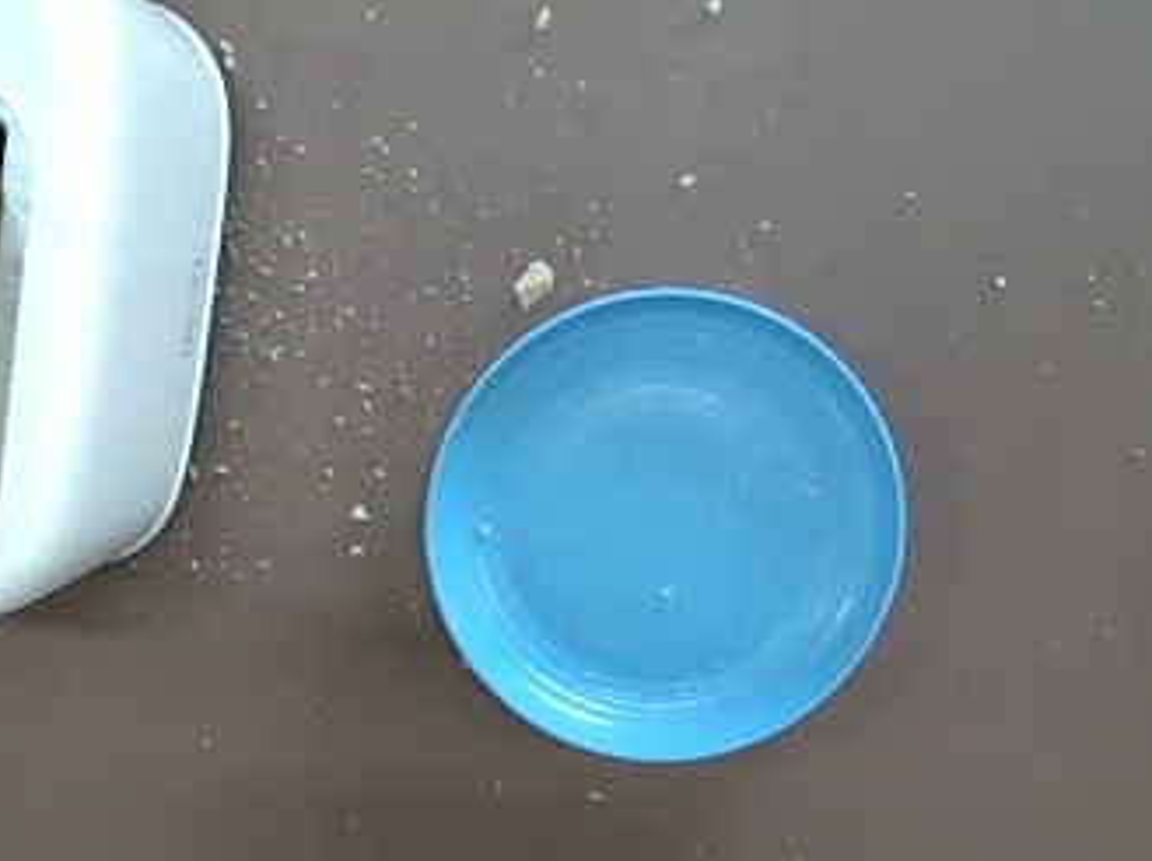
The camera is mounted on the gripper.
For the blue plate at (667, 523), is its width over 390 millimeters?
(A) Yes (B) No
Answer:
B
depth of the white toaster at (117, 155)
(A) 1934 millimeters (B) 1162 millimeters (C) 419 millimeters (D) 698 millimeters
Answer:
C
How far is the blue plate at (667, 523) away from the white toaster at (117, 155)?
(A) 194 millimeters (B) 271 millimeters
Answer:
B
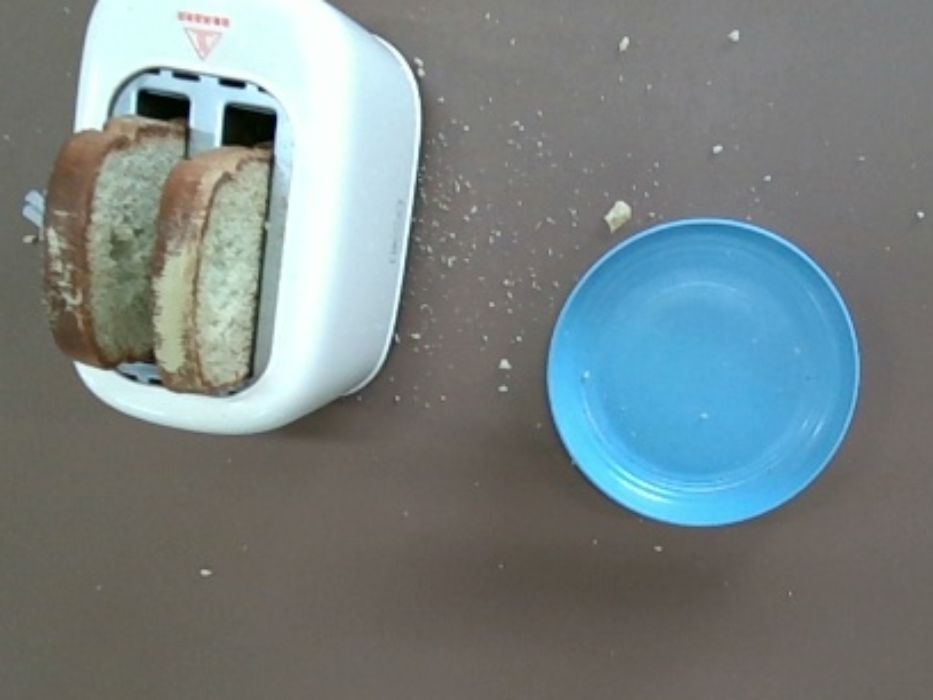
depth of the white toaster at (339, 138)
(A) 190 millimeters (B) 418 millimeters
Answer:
B
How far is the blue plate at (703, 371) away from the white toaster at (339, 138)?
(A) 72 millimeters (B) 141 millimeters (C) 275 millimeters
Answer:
C
